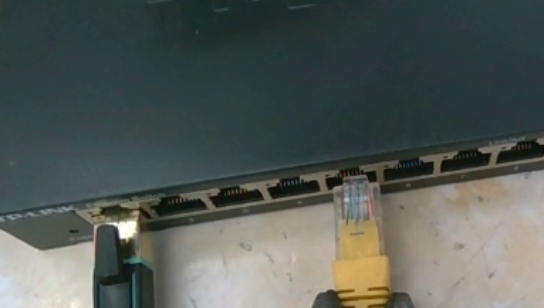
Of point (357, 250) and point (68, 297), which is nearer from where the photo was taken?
point (357, 250)

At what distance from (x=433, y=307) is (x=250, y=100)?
6.8cm

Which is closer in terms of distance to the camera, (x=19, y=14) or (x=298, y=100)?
(x=298, y=100)

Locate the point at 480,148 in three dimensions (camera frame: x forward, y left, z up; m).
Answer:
(0.143, -0.050, 0.002)

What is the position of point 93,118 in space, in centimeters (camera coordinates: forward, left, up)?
(16.1, 4.2, 0.8)

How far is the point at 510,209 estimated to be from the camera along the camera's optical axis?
154mm

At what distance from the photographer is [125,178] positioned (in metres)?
0.152

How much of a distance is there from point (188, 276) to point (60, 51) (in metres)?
0.065

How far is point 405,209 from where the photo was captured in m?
0.161

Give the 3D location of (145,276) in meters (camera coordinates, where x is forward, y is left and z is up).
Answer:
(0.156, 0.030, -0.030)

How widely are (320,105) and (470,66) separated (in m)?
0.038

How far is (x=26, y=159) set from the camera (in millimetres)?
159

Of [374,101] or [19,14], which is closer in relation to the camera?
[374,101]

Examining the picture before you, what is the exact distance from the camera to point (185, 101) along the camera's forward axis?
0.519ft

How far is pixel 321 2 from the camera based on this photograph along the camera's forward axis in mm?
164

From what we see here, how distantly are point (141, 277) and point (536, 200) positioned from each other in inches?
4.02

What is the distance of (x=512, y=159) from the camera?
149 millimetres

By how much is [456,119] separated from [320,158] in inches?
1.32

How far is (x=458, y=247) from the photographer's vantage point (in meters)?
0.153

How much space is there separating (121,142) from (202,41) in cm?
3.3

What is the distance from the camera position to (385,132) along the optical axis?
0.474 feet
